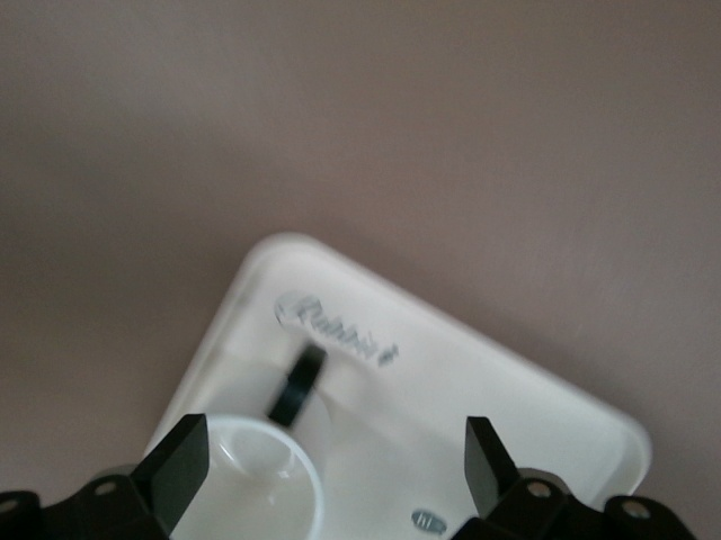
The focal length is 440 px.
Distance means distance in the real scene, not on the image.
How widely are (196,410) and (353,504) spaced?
5.18 inches

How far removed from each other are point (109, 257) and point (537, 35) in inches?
12.37

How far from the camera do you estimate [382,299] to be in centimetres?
29.3

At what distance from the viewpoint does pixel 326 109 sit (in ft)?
0.915

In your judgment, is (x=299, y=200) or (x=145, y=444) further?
(x=145, y=444)

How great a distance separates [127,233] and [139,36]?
126mm

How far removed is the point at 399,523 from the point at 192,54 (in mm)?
352

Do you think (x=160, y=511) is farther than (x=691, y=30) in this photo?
No

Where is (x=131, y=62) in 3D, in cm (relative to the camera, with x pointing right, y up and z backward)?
(-15.0, 13.7, -27.8)

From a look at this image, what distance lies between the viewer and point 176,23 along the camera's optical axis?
27.4 centimetres

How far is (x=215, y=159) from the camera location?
0.285 m

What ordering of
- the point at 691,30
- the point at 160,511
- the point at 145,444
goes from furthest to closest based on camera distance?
the point at 145,444 → the point at 691,30 → the point at 160,511

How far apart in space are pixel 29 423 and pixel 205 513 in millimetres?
148

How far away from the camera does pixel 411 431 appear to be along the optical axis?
0.306 m

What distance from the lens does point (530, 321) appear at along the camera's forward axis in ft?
0.967

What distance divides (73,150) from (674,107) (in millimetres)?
388

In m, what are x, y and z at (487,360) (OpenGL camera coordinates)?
(0.084, -0.058, -0.297)

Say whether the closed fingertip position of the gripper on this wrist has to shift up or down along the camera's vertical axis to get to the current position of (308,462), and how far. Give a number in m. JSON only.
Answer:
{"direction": "down", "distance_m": 0.033}

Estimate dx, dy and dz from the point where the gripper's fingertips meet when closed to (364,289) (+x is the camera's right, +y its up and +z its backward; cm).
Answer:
(1.1, 5.2, -12.7)

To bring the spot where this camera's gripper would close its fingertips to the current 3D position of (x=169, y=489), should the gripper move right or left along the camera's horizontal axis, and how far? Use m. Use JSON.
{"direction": "left", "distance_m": 0.044}

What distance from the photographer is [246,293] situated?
0.294m

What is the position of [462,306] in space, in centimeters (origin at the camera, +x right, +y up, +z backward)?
(6.6, -2.1, -29.5)

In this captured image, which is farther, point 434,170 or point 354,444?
point 354,444

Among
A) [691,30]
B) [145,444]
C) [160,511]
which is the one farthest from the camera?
[145,444]

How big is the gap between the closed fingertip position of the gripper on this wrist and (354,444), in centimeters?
15.6

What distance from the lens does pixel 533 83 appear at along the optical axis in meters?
0.273

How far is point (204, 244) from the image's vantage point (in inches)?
11.56
